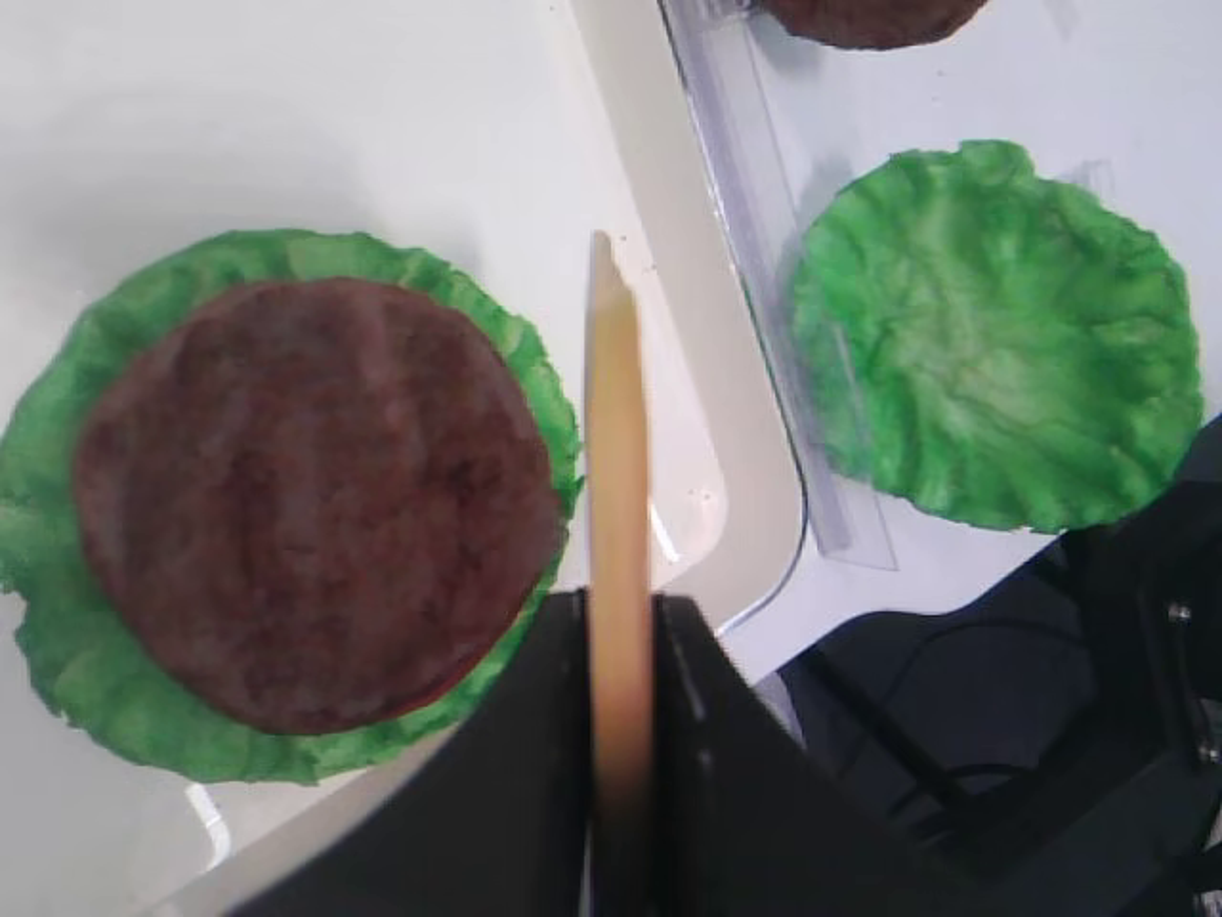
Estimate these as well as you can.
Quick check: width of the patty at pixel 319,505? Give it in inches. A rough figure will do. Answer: 3 in
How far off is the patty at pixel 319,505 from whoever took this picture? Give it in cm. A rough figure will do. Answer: 18 cm
